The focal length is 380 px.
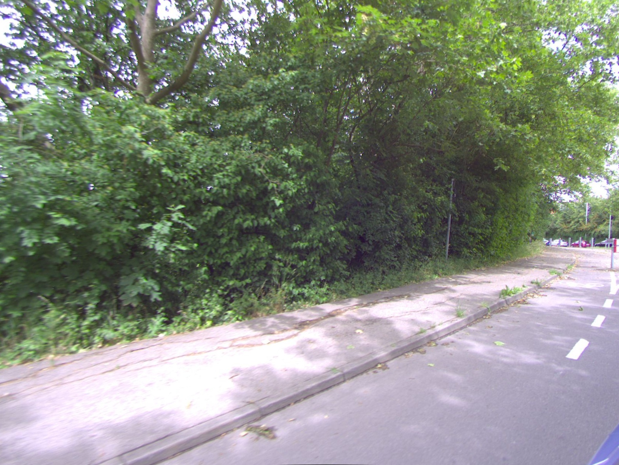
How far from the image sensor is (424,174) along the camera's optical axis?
12566 mm

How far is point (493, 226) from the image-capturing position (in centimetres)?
1376

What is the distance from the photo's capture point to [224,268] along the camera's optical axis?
6.10 m

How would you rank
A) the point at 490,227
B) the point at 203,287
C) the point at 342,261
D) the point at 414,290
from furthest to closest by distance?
the point at 490,227 → the point at 342,261 → the point at 414,290 → the point at 203,287

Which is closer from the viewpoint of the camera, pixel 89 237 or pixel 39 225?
pixel 39 225

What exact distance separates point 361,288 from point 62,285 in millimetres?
5266

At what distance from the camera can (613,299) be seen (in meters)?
7.77

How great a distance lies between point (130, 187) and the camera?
4759mm

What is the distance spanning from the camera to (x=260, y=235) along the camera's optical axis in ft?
21.6

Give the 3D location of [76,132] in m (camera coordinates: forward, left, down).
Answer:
(3.79, 2.23, -0.93)

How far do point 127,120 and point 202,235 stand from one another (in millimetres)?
2362

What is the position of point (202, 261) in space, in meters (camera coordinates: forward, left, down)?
(5.77, 1.57, 0.41)

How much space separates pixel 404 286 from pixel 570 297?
3.57 metres

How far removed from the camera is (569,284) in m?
9.84

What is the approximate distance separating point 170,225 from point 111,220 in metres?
1.08

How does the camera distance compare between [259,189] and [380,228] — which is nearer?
[259,189]

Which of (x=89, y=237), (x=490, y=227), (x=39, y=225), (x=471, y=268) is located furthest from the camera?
(x=490, y=227)

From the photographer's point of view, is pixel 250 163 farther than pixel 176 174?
Yes

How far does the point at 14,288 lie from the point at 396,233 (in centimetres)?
716

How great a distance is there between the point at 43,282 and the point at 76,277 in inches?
26.5

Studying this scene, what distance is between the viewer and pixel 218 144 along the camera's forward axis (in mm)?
5999

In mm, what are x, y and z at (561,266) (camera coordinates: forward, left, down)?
(14100, -9537, 1216)

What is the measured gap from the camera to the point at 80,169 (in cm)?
464
